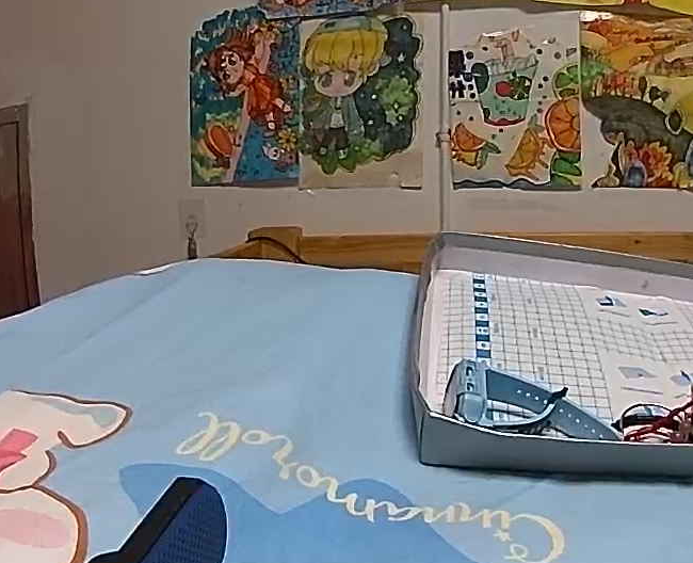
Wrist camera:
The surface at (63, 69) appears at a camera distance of 142.5 cm.
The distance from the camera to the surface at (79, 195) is 146.6 cm.
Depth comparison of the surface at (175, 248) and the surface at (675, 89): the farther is the surface at (175, 248).
